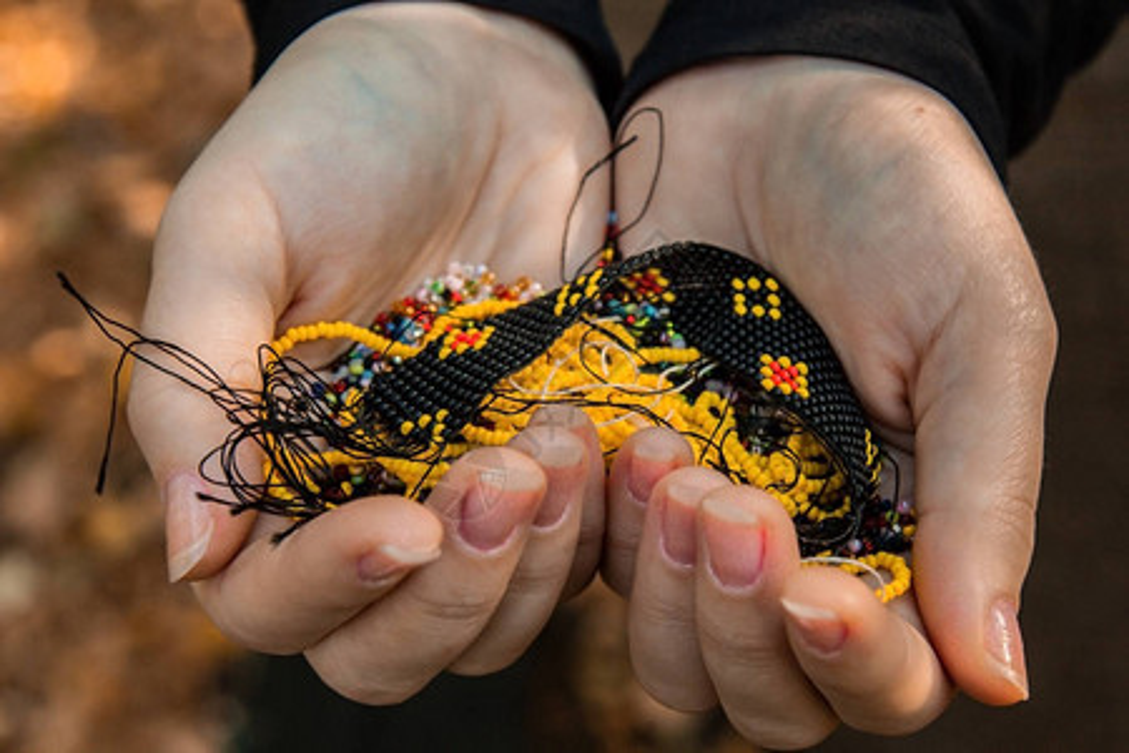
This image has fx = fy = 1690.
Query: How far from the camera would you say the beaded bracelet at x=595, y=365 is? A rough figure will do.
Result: Approximately 306 millimetres.
